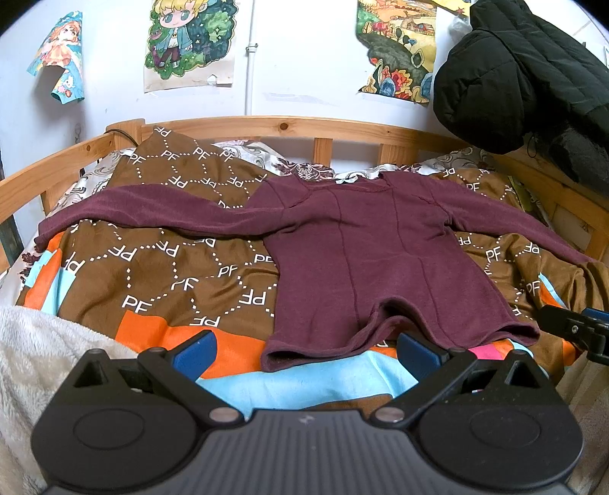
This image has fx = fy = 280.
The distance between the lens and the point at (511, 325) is 28.6 centimeters.
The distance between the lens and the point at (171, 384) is 6.9 centimeters.
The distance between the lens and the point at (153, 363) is 8.0 centimeters.
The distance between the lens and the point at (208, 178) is 52.2 centimeters.
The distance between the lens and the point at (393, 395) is 22.3 centimeters.
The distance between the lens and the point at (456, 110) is 49.0 centimeters.
